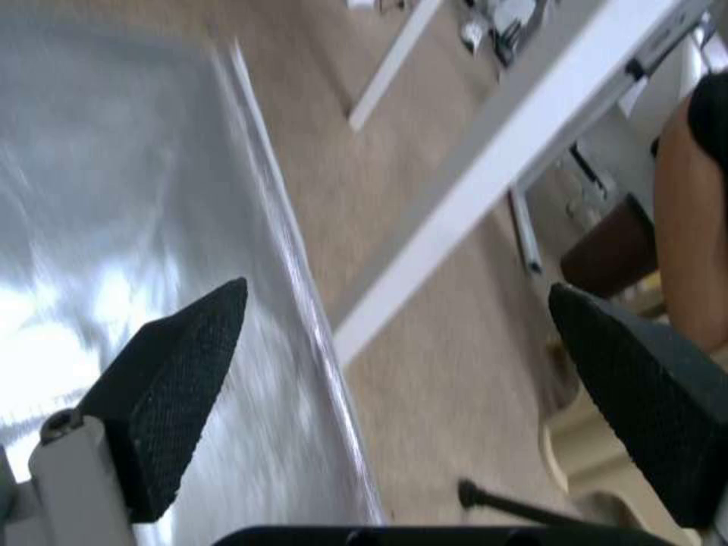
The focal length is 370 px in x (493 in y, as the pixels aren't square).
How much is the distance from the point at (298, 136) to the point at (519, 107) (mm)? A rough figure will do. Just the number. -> 505
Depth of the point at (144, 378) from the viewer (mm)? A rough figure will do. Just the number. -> 69
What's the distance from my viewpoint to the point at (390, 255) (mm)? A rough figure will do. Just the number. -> 287
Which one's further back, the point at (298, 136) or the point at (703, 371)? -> point at (298, 136)
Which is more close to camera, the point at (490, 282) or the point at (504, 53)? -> point at (490, 282)
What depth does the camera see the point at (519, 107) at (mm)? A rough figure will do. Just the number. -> 220
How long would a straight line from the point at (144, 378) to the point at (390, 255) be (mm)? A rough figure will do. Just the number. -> 228
